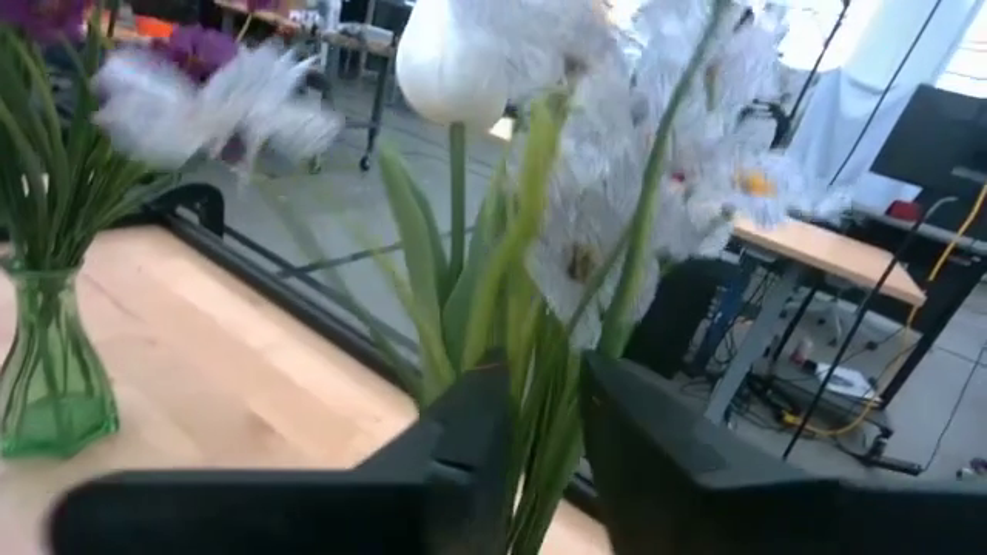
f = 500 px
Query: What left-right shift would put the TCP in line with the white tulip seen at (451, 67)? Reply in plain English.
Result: The left/right displacement of the white tulip seen at (451, 67) relative to the tool tip is 2.3 centimetres to the left.
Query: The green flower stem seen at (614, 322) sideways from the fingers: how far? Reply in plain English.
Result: The side offset from the fingertips to the green flower stem seen at (614, 322) works out to 1.6 centimetres to the right.
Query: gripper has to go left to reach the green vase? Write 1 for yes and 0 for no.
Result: 1
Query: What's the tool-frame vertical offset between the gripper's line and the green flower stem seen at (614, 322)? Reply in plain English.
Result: In the tool frame, the up-or-down offset from the tool line to the green flower stem seen at (614, 322) is 0.7 centimetres up.
